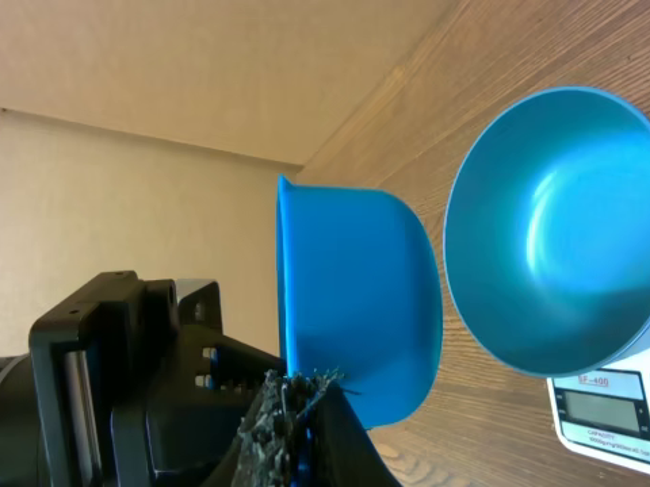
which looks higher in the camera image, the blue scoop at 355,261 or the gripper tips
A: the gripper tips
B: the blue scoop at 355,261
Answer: B
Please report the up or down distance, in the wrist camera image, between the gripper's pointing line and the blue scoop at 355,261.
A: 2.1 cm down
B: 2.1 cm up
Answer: B
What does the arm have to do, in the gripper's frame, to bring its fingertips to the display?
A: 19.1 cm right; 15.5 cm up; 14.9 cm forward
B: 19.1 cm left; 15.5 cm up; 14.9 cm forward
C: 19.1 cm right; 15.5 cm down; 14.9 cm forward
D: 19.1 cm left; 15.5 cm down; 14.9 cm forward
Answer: C
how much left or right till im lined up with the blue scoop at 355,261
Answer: 1.0 cm right
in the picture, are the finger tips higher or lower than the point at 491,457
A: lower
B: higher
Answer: B
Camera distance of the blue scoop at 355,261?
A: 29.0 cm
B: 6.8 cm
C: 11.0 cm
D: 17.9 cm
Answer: C
